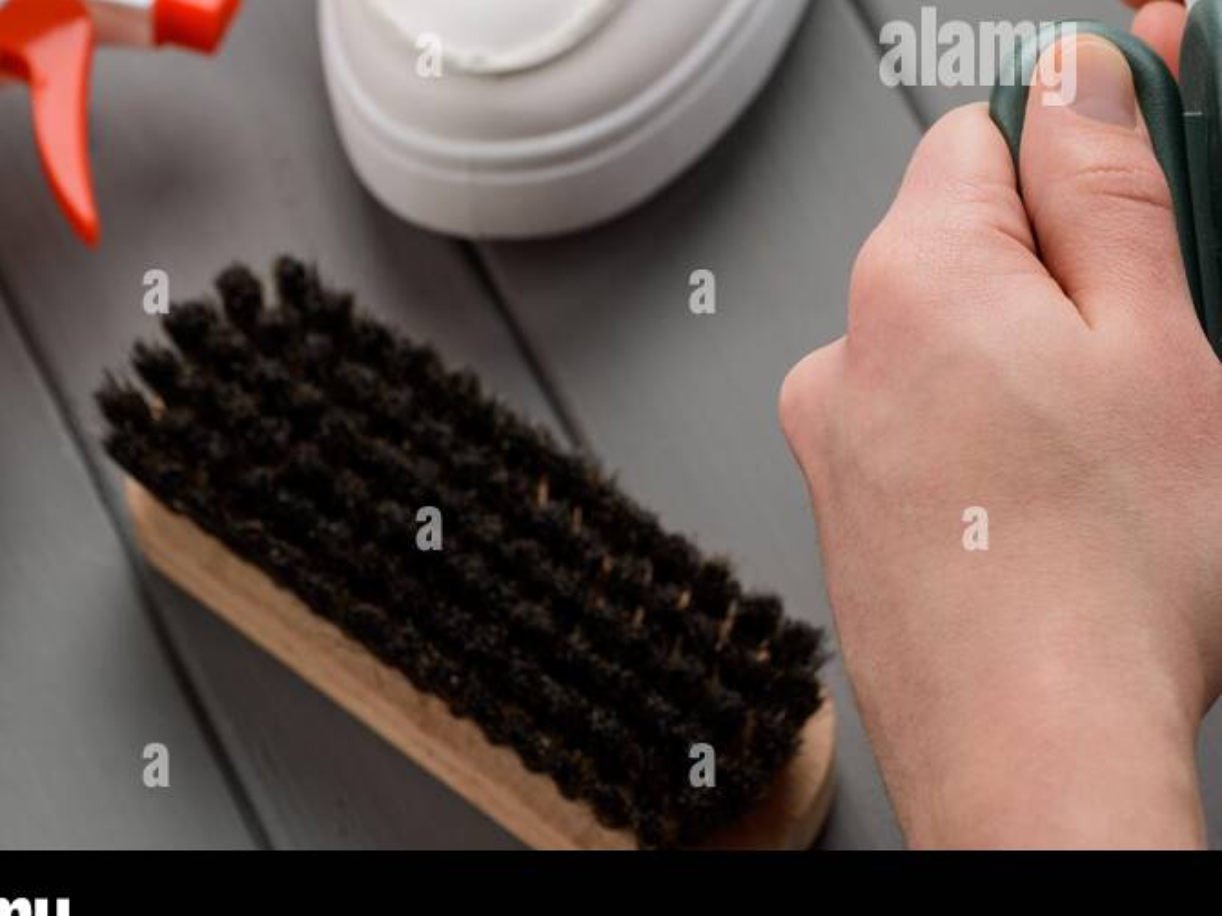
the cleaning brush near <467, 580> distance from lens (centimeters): 63
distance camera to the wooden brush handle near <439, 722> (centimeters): 64
